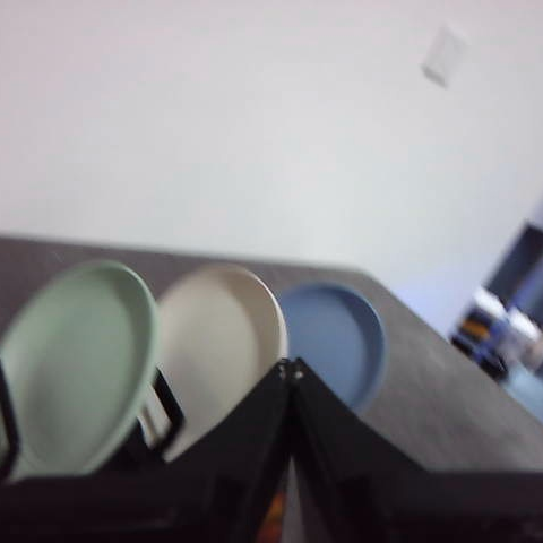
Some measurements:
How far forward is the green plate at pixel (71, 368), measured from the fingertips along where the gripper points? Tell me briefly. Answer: Something like 295mm.
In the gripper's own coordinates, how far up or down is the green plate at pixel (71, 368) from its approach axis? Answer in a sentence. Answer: The TCP, moving up or down in gripper coordinates to center on the green plate at pixel (71, 368), needs to go 170mm down.
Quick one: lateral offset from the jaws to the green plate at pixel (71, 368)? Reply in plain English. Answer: 195mm to the left to line up with the green plate at pixel (71, 368).
